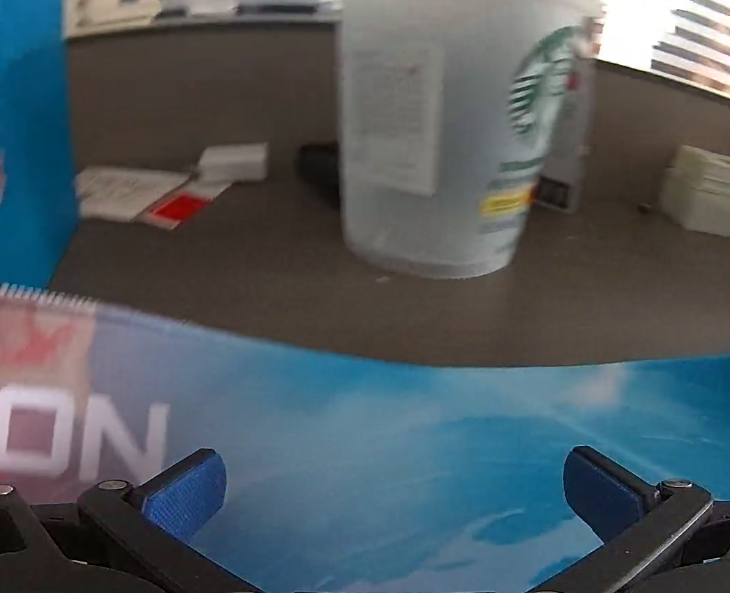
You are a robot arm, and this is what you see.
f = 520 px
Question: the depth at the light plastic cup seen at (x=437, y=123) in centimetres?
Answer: 24.6 centimeters

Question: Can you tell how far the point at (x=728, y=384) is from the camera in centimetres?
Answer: 22.4 centimeters

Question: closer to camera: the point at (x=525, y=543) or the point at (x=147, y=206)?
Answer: the point at (x=525, y=543)

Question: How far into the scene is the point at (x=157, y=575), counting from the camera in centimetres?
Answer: 6.3 centimeters

